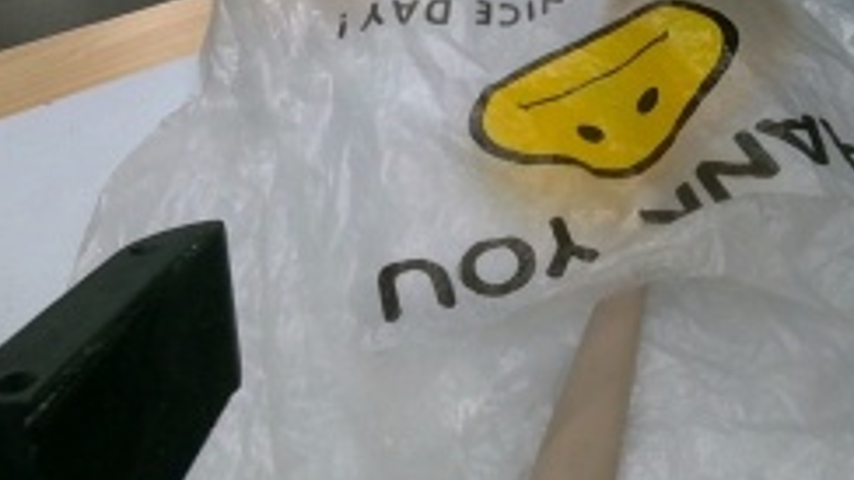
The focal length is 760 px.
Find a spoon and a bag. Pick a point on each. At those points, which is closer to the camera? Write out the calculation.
Spoon: pixel (582, 446), depth ≈ 22.1 cm
Bag: pixel (481, 190), depth ≈ 29.4 cm
Comparison: 22.1 < 29.4
Closer: spoon
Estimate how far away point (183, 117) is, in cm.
32.8
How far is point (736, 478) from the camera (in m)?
0.222
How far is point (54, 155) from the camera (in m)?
0.310
